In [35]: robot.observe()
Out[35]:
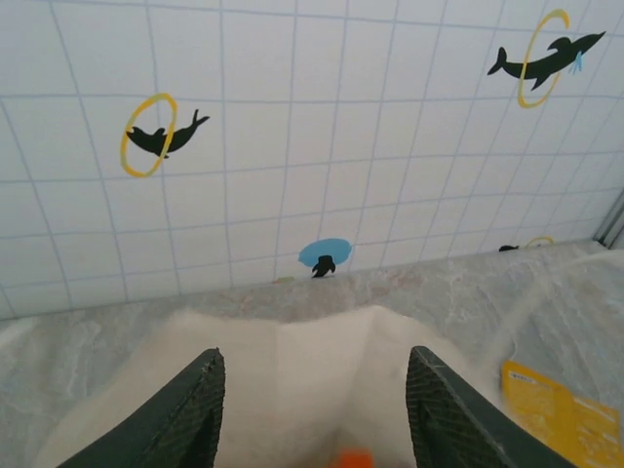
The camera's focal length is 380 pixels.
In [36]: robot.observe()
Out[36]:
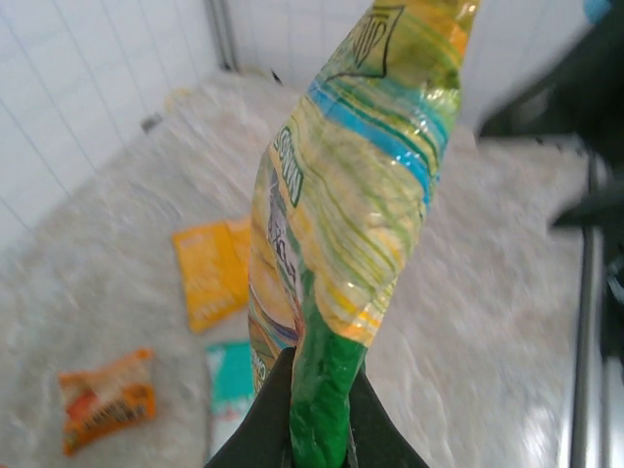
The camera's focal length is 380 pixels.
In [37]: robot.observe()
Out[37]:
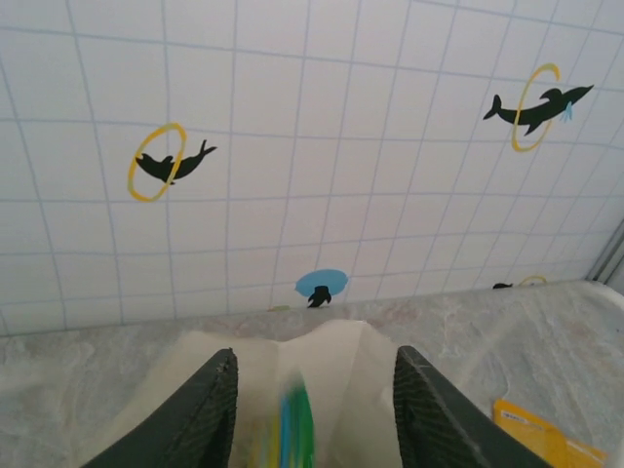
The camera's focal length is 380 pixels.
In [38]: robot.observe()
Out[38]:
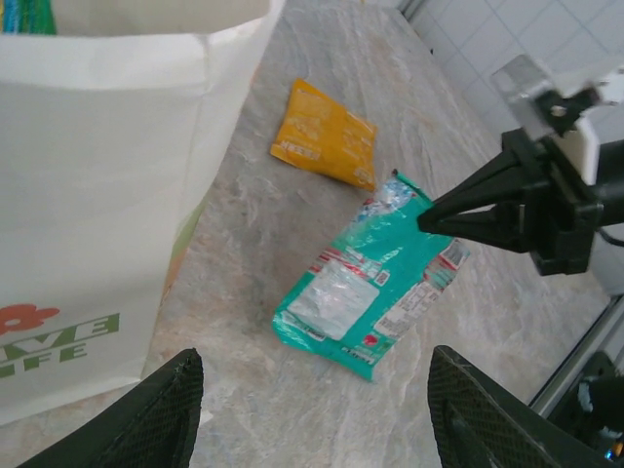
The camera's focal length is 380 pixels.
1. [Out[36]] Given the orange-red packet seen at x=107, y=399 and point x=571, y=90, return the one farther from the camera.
the orange-red packet seen at x=107, y=399
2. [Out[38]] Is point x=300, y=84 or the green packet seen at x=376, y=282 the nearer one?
the green packet seen at x=376, y=282
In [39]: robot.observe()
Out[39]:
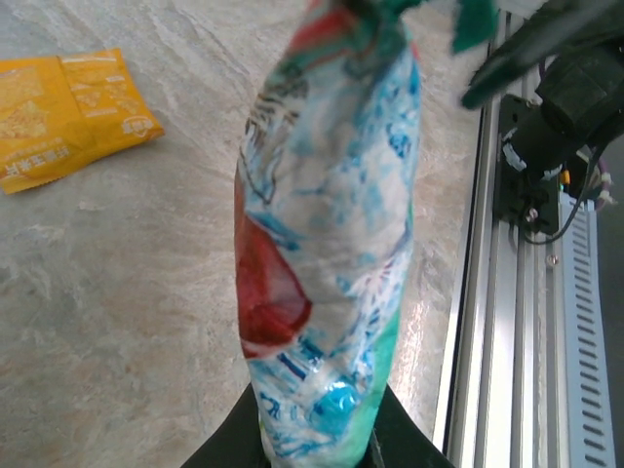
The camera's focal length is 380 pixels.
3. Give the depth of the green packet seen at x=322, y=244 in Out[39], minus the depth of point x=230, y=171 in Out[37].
-0.429 m
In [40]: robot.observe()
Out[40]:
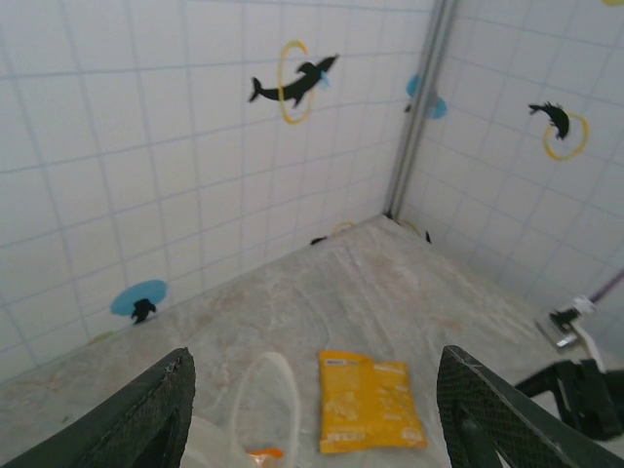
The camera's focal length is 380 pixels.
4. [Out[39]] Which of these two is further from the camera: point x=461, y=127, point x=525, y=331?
point x=461, y=127
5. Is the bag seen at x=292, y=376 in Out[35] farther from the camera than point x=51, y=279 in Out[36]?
no
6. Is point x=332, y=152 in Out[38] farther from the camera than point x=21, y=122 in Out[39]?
yes
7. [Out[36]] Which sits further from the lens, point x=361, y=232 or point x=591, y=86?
point x=591, y=86
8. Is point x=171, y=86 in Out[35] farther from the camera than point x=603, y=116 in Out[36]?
yes
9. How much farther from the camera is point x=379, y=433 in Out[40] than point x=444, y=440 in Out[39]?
0.186 m
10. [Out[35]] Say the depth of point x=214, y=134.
~0.460 m
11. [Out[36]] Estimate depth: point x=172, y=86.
~0.745 m
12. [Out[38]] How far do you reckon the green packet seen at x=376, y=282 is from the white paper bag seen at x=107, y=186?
~0.240 m
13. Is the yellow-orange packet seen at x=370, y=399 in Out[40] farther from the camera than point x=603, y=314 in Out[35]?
no
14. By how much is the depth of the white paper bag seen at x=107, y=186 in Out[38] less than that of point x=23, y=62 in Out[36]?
0.408 m
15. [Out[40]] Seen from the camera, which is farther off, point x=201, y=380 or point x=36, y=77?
point x=201, y=380
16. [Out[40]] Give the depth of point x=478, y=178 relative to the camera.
~0.804 m
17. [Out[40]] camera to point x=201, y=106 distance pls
~0.515 m
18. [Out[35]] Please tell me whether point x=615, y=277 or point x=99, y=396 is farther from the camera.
point x=615, y=277
